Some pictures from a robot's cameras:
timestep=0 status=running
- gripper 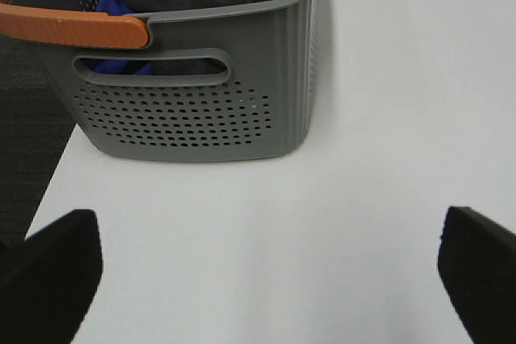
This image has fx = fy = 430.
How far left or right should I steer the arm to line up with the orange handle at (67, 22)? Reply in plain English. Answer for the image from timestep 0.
For the orange handle at (67, 22): 13.3 cm left.

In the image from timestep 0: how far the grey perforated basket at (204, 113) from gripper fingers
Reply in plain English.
It's 26.1 cm.

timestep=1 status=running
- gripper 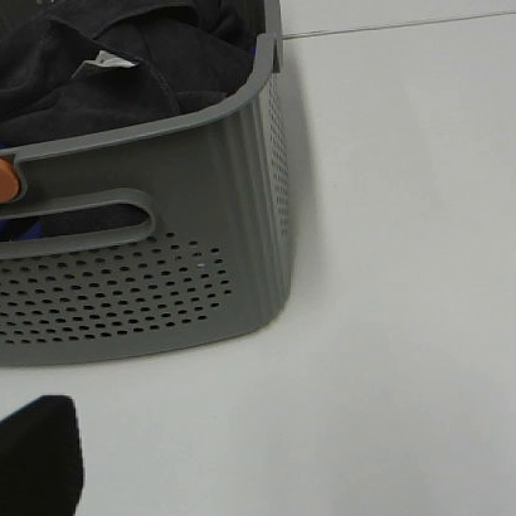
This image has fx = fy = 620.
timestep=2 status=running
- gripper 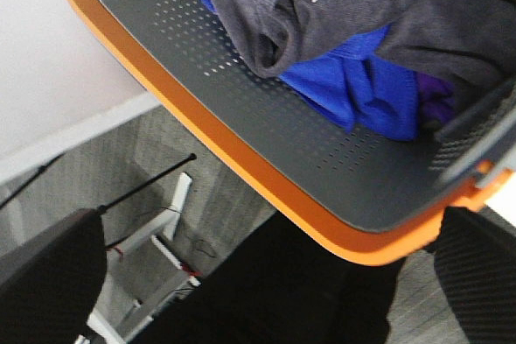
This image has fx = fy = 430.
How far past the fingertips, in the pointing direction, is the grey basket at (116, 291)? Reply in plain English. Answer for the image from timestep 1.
24.3 cm in the pointing direction.

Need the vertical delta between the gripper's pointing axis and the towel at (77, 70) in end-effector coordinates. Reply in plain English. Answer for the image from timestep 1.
Roughly 5.1 cm up.

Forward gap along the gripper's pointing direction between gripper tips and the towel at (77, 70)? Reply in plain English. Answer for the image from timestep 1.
35.6 cm or so.

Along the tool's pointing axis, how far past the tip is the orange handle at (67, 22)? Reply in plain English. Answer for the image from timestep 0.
The orange handle at (67, 22) is 19.7 cm ahead.

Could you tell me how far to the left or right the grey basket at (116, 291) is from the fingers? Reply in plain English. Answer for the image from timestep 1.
12.1 cm left, roughly.

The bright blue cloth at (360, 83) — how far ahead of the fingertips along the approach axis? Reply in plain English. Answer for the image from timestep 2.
It's 28.5 cm.

